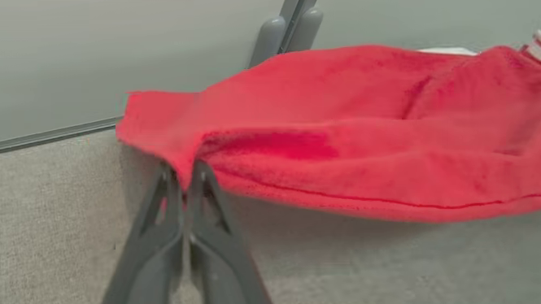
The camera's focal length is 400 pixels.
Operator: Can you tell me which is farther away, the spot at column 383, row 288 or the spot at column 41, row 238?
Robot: spot at column 383, row 288
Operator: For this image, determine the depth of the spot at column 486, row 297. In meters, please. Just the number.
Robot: 0.271
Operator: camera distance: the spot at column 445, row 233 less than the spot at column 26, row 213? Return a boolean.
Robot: false
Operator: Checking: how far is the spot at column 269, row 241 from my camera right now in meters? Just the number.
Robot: 0.248
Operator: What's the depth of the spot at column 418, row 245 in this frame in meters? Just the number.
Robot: 0.280
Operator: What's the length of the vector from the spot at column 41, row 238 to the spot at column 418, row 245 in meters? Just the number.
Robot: 0.236
